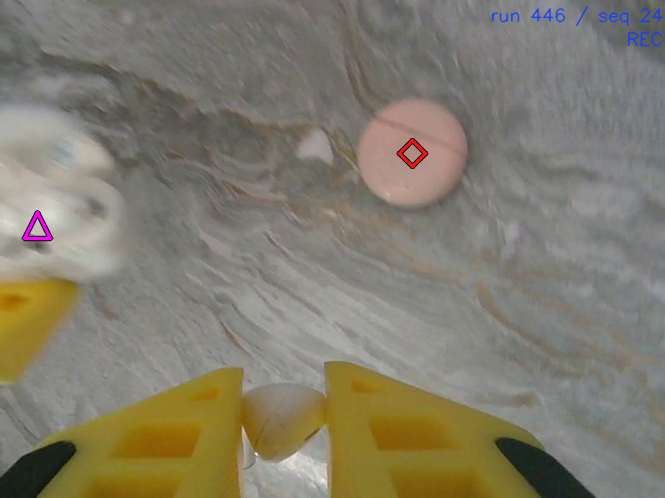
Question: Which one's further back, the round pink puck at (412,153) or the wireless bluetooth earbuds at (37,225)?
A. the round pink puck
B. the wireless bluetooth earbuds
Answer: A

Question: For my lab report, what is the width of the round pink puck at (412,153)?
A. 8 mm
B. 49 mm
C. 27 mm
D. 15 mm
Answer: B

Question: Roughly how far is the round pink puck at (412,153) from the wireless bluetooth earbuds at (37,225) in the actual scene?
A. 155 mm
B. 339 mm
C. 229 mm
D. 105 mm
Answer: A

